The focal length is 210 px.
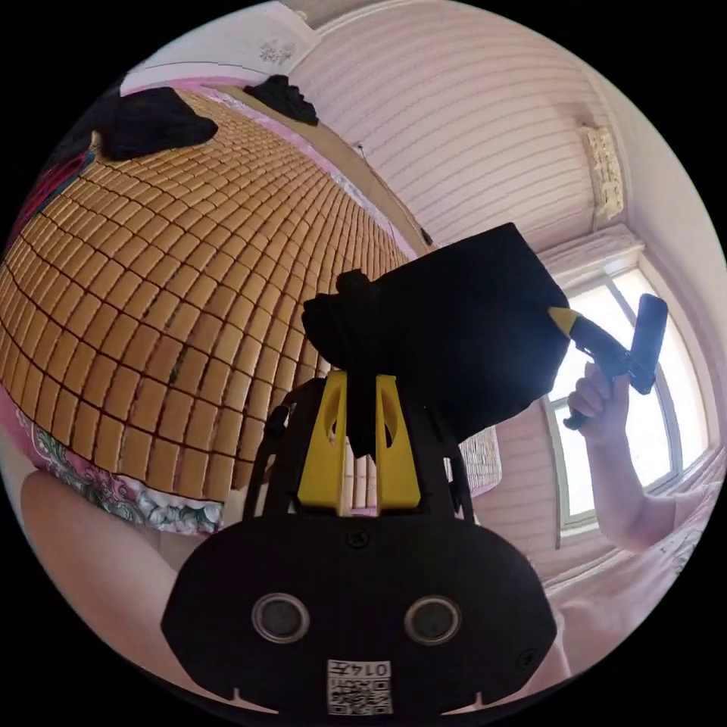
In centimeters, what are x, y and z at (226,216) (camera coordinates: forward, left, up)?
(23.9, 22.0, 24.4)

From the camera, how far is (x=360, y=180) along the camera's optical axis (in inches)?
36.21

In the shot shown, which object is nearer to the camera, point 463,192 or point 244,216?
point 244,216

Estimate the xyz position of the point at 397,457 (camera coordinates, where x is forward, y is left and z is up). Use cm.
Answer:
(7.4, -1.2, -3.2)

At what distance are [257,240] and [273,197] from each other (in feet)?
0.561

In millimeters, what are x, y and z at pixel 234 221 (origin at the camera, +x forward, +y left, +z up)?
(252, 210, 240)

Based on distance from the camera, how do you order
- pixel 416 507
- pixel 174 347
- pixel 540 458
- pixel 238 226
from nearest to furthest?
1. pixel 416 507
2. pixel 174 347
3. pixel 238 226
4. pixel 540 458

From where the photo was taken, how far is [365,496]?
29.6 centimetres

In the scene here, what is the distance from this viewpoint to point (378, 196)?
3.423 ft

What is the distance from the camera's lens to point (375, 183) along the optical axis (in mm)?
1163

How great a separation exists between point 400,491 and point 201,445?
193 millimetres

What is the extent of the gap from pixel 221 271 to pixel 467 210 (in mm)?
2488

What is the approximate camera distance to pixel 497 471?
44.72 inches

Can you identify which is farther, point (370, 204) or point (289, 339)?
point (370, 204)

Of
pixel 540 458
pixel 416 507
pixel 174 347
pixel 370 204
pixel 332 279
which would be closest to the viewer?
pixel 416 507

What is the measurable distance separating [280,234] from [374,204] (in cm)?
86.7

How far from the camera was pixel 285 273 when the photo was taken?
0.311 metres

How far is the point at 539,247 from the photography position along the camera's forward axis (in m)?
1.863

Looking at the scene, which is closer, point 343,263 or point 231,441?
point 231,441

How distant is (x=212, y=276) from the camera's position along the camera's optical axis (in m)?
0.210

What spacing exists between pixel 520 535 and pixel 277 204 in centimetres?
264.5

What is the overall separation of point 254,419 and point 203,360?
0.085 metres

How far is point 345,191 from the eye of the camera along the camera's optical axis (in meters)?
0.681
